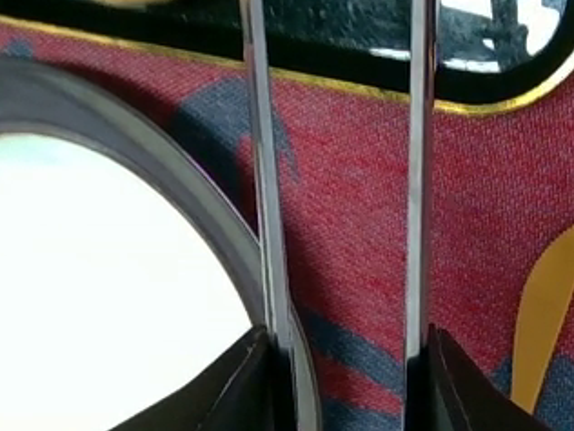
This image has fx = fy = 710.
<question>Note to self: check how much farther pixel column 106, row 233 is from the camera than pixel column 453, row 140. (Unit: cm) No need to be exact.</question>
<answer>6cm.</answer>
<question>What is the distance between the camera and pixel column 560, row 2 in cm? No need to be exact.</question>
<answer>18cm.</answer>
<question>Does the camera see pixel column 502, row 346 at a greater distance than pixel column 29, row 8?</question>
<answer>No.</answer>
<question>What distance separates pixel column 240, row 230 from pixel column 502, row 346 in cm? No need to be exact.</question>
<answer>9cm.</answer>
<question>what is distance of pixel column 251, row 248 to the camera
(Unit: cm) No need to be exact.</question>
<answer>22cm.</answer>
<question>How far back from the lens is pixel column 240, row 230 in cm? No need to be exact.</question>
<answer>22cm.</answer>
